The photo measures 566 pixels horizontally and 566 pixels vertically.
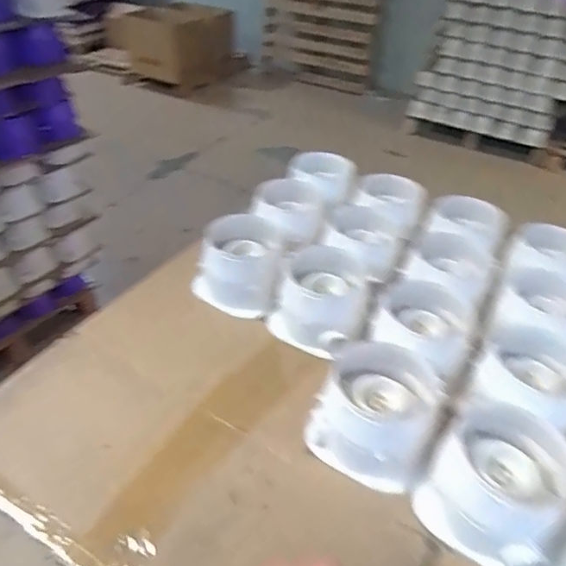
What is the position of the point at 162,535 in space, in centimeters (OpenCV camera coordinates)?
(-12.3, 25.8, 51.4)

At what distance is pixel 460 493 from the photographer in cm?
51.1

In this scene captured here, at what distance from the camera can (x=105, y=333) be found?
70.0 cm

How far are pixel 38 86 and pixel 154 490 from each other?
1.178 metres

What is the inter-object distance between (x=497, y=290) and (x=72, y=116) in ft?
4.163

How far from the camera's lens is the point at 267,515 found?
546 mm

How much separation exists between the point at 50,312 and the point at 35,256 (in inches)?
10.65

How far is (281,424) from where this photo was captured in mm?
602

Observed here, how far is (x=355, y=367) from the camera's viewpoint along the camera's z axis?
0.619 meters

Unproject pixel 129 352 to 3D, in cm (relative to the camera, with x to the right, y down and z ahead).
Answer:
(-21.0, 9.5, 68.7)

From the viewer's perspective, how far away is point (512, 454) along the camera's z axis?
1.735 feet

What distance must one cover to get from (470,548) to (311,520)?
16.2cm

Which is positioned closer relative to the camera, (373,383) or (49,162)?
(373,383)

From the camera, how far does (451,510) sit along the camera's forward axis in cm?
51.3

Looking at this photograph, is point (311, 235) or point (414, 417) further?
point (311, 235)

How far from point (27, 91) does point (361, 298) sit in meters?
1.100

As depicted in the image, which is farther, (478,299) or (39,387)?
(478,299)

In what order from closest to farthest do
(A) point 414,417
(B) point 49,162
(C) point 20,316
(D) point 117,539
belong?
(D) point 117,539, (A) point 414,417, (B) point 49,162, (C) point 20,316

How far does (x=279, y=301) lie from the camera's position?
0.747m

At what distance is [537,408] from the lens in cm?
60.4

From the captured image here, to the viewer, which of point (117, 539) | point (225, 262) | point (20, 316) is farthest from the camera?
point (20, 316)

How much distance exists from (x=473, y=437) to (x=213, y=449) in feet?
0.944

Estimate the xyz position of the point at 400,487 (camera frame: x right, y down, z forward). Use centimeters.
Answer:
(12.9, 22.5, 55.2)
